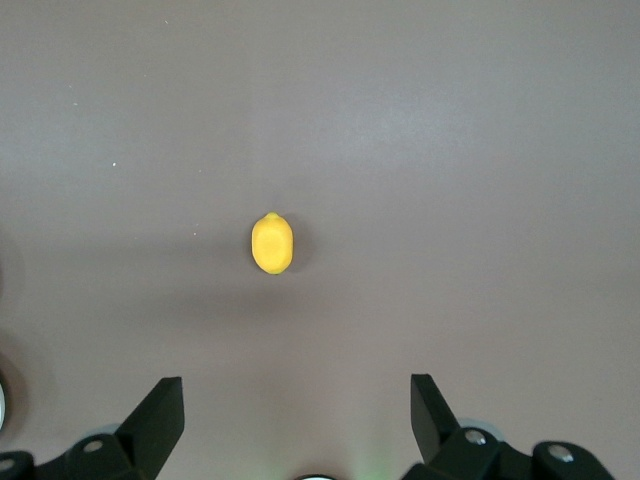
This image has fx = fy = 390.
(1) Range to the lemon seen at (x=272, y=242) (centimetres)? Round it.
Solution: Roughly 55 cm
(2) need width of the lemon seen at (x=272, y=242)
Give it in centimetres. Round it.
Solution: Roughly 6 cm
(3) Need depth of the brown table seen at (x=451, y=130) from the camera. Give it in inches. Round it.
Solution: Roughly 23 in
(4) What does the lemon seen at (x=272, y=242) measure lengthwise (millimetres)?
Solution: Roughly 90 mm
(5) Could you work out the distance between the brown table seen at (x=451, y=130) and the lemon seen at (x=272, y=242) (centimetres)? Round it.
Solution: Roughly 31 cm
